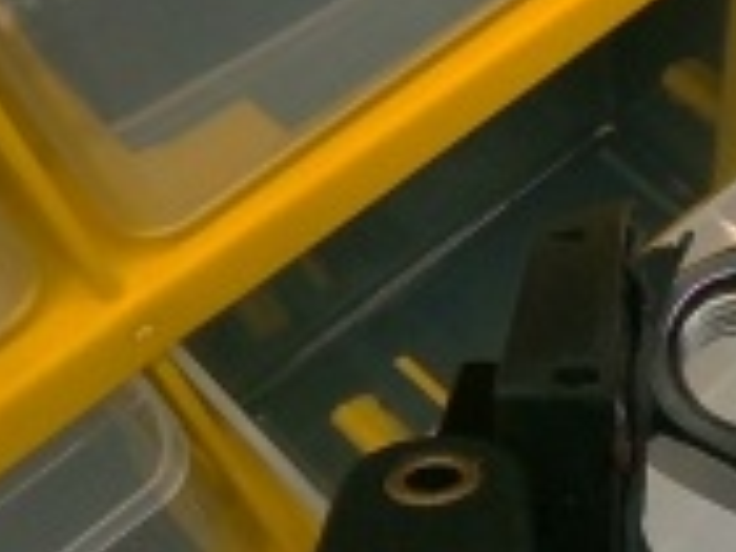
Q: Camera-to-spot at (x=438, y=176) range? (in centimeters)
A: 24.7
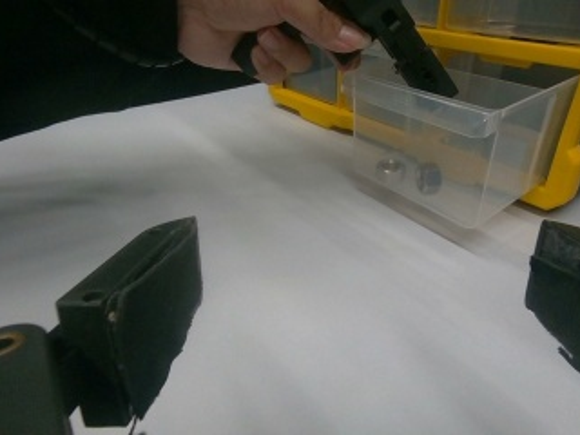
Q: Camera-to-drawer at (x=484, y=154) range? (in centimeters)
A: 21.7
